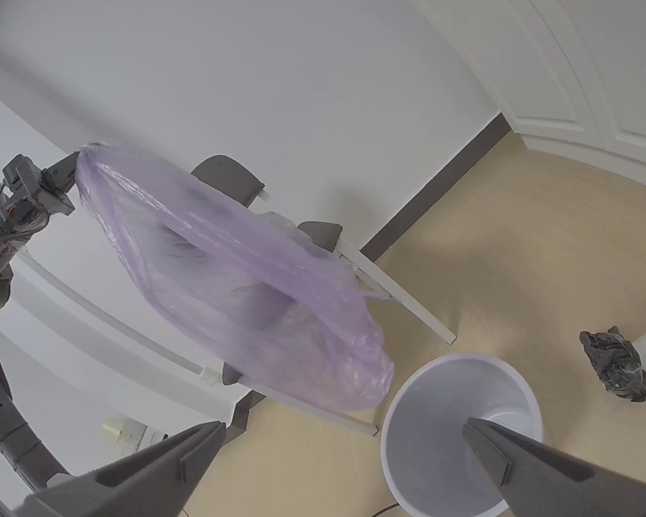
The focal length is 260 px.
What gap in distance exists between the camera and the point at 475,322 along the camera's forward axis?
0.571 meters

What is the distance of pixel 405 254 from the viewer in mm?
1026

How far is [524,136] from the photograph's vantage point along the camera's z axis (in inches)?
28.85

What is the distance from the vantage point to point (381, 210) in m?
1.093

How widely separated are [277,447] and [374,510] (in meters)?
0.590

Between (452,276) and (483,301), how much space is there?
6.22 inches

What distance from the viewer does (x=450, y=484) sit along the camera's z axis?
29.4 centimetres

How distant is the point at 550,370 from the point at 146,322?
1437mm

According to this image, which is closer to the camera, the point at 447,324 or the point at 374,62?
the point at 447,324

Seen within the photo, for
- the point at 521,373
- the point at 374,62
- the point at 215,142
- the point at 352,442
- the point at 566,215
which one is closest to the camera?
the point at 521,373

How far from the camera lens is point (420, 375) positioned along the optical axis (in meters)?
0.345

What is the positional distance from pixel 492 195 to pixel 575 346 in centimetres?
61.5

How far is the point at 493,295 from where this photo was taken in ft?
1.894

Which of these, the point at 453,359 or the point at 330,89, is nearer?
the point at 453,359

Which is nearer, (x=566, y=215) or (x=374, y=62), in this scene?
(x=566, y=215)

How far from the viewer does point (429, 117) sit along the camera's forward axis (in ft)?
3.019

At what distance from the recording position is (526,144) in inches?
29.76

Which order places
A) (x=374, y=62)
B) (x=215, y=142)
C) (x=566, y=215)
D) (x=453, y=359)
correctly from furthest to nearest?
(x=215, y=142)
(x=374, y=62)
(x=566, y=215)
(x=453, y=359)

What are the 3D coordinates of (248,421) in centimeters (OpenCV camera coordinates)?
(-43.4, 89.6, 123.9)

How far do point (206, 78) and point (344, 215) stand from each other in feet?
2.573

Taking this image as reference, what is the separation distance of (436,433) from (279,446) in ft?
2.634

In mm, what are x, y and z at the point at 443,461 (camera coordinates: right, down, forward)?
(211, 353, 338)

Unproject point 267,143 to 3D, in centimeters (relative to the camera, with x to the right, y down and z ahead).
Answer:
(-22.0, -45.2, 97.8)
